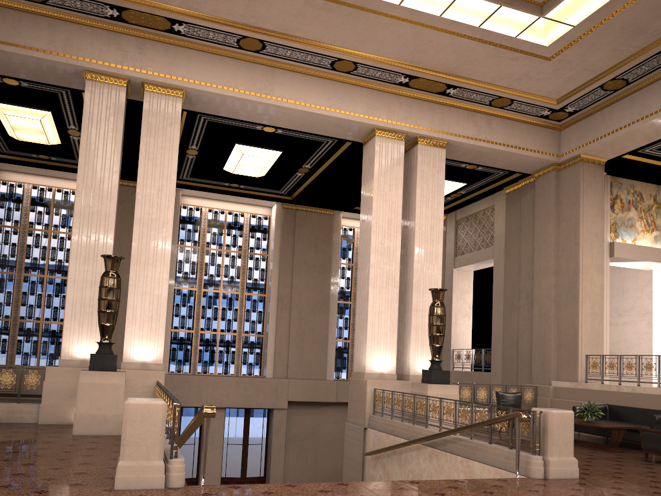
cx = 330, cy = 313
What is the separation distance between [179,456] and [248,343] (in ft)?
42.4

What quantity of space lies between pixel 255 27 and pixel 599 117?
25.3 feet

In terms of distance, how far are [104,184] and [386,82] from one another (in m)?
6.12

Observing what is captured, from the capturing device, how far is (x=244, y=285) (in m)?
18.5

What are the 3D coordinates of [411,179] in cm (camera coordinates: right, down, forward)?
(182, -300, 1281)

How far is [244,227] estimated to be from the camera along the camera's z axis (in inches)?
735

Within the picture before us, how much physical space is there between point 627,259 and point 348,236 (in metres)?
8.90

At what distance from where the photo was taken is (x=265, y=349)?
18.3 meters

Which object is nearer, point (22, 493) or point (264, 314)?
point (22, 493)

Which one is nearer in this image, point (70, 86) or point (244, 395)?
point (70, 86)

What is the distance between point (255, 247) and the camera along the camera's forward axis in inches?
739

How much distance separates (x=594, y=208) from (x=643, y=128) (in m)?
2.09

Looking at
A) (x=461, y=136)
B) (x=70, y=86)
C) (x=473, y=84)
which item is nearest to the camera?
(x=70, y=86)

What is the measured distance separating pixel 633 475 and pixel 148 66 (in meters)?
10.4

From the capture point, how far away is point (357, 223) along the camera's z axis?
20.0 meters

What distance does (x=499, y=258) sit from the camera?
15.9m

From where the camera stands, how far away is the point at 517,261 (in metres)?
15.1

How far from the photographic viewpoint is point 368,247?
12.2 metres

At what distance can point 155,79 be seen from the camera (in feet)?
34.9

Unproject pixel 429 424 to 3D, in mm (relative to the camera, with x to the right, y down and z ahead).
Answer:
(1629, 1829, 9349)

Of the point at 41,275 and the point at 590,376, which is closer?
the point at 590,376

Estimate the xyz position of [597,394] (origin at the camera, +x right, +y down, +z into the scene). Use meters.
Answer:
(5.58, 1.71, 11.89)

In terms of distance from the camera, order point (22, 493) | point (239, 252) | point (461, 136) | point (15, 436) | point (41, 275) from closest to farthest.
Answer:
point (22, 493) < point (15, 436) < point (461, 136) < point (41, 275) < point (239, 252)
